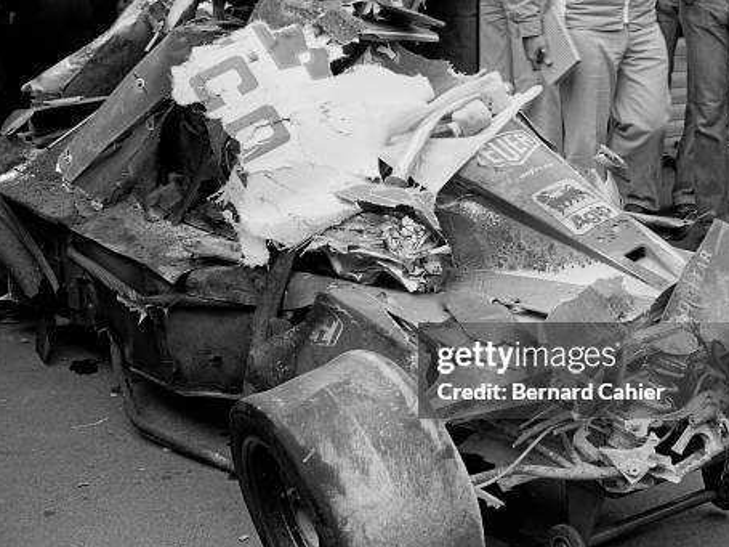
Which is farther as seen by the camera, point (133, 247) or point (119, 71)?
point (119, 71)

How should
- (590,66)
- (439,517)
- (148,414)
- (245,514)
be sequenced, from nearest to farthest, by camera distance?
(439,517) → (245,514) → (148,414) → (590,66)

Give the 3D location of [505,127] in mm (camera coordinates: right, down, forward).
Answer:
(493, -510, 4401)

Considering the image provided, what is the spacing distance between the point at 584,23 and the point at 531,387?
356 cm

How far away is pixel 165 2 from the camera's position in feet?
18.9

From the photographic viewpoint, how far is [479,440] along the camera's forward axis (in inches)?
140

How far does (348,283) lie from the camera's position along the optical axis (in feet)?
12.6

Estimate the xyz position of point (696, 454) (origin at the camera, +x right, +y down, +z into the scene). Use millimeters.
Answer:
(894, 488, 3417)

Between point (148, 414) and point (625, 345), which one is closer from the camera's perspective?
point (625, 345)

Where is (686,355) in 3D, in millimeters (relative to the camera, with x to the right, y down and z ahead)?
(873, 221, 3430)

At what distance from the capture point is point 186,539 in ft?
13.3

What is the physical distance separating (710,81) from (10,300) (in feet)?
13.1

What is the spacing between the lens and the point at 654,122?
262 inches

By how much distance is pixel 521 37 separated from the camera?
21.2ft

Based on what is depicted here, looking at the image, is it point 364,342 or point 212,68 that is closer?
point 364,342

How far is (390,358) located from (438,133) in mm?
1071

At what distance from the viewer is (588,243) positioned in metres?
3.99

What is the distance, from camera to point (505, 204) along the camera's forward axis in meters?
4.07

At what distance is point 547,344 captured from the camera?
3341 mm

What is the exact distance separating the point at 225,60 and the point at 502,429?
73.6 inches

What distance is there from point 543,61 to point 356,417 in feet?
12.2

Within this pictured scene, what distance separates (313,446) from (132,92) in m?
2.34

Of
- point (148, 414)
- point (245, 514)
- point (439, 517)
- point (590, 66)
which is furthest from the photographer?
point (590, 66)
